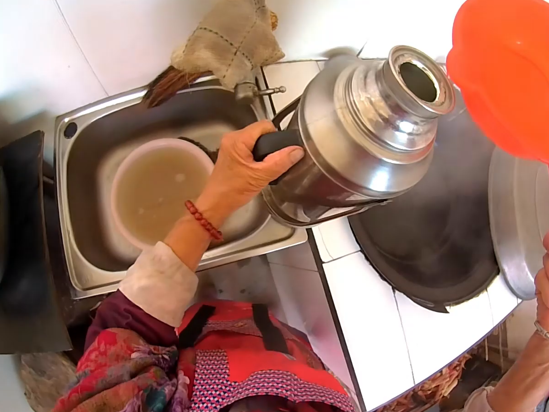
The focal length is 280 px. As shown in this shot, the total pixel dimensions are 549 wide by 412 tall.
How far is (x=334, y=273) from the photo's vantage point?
0.521 m

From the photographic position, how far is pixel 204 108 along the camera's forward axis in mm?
656

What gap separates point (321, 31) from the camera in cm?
53.0

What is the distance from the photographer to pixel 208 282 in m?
1.156

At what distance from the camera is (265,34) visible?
0.287m

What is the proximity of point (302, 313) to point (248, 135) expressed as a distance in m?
0.685

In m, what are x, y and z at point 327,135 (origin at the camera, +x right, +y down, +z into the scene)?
(0.045, -0.060, 0.231)

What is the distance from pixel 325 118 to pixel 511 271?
0.756 metres

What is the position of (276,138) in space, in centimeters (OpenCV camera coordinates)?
(0.2, -6.4, 26.4)

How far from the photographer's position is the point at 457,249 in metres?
0.522

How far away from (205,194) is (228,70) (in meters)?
0.132

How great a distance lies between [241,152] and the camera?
264 millimetres

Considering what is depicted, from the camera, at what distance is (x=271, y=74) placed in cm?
58.6

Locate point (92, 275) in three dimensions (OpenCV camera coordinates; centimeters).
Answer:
(-35.3, 13.2, 44.8)

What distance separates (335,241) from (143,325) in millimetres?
384

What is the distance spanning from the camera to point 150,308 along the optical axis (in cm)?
26.2
